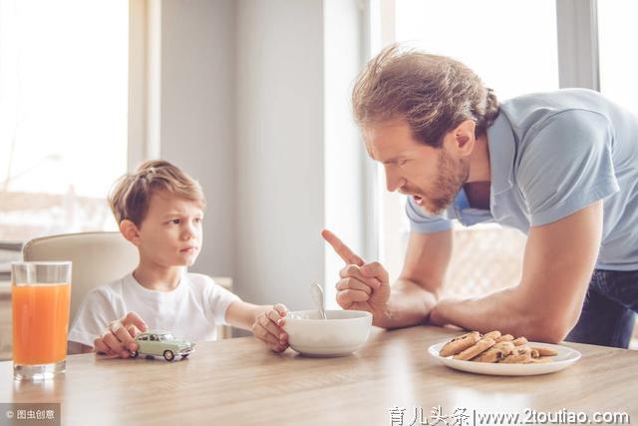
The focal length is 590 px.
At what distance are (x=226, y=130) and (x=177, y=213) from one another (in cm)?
156

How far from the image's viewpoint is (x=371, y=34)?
2.66 metres

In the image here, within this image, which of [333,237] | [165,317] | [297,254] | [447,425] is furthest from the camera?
[297,254]

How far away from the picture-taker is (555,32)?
6.22 feet

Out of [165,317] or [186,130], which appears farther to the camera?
[186,130]

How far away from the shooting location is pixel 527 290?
1076 millimetres

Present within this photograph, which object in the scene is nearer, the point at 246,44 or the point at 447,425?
the point at 447,425

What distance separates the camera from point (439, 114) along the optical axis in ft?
4.01

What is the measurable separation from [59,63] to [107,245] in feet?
5.21

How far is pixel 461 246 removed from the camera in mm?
3166

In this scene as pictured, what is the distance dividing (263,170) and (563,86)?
4.83 feet

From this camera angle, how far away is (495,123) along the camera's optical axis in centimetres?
124

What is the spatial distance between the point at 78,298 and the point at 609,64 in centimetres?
166

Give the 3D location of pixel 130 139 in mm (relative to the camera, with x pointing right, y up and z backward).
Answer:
(-926, 361, -2900)

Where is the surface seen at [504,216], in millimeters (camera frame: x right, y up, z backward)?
(414, -9, -1318)

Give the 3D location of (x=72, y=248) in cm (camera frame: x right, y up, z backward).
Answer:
(-63, -9, -150)

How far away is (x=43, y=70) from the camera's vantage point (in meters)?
2.74

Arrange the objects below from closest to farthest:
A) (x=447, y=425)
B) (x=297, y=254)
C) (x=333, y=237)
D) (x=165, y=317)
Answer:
(x=447, y=425)
(x=333, y=237)
(x=165, y=317)
(x=297, y=254)

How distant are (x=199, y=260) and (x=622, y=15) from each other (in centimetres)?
203

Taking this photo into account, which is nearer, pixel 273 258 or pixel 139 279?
pixel 139 279

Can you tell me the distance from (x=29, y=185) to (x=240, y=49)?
1.22 meters

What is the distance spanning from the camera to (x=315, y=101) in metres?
2.60

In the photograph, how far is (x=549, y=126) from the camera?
111 cm
